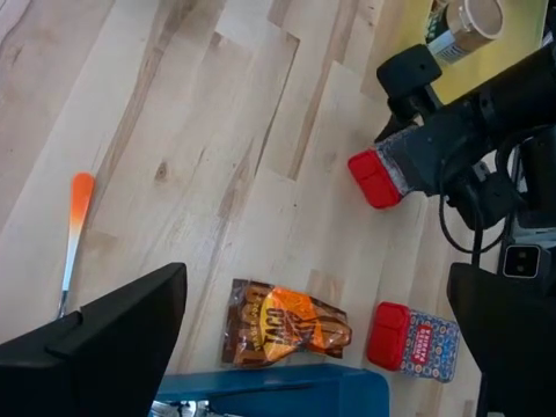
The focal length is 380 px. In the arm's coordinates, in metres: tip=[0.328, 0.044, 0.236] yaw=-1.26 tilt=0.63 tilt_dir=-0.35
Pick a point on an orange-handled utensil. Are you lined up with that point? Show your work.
Orange-handled utensil: pixel (79, 203)
Going straight down, the gripper lands at: (185, 267)
Offset right in the image ≈ -0.087 m
Offset up in the image ≈ 0.052 m
Image right, in the arm's axes = (cos(yaw), sin(yaw)) = (cos(-1.26), sin(-1.26)) = (0.306, -0.952)
Image up, in the arm's axes = (-sin(yaw), cos(yaw)) = (0.952, 0.306)
Move = offset right × image right + offset up × image up = -0.087 × (0.306, -0.952) + 0.052 × (0.952, 0.306) = (0.023, 0.099) m
Goal = tip + move = (0.328, 0.044) + (0.023, 0.099) = (0.351, 0.143) m
Distance to move = √(0.023² + 0.099²) = 0.102 m
Lined up (within 0.02 m)? 0.102 ≥ 0.02, so no
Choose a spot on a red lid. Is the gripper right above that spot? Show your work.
Red lid: pixel (375, 178)
Going straight down, the gripper lands at: (185, 267)
Offset right in the image ≈ 0.187 m
Offset up in the image ≈ 0.092 m
Image right, in the arm's axes = (cos(yaw), sin(yaw)) = (cos(-1.26), sin(-1.26)) = (0.306, -0.952)
Image up, in the arm's axes = (-sin(yaw), cos(yaw)) = (0.952, 0.306)
Move = offset right × image right + offset up × image up = 0.187 × (0.306, -0.952) + 0.092 × (0.952, 0.306) = (0.145, -0.150) m
Goal = tip + move = (0.328, 0.044) + (0.145, -0.150) = (0.473, -0.106) m
Distance to move = √(0.145² + (-0.150)²) = 0.209 m
Lined up (within 0.02 m)? 0.209 ≥ 0.02, so no
